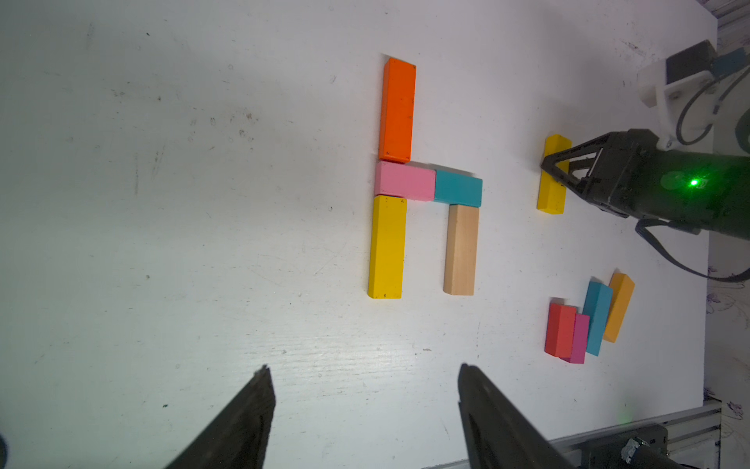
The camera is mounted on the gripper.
The pink block at 402,181 — how long is it? Tell me briefly.
Answer: I'd put the pink block at 402,181 at 61 millimeters.
how big is the orange block at 399,74 lengthwise
Tell me briefly.
Answer: That's around 91 millimeters.
Check whether the width of the yellow block at 389,212 is under 70 millimeters.
Answer: yep
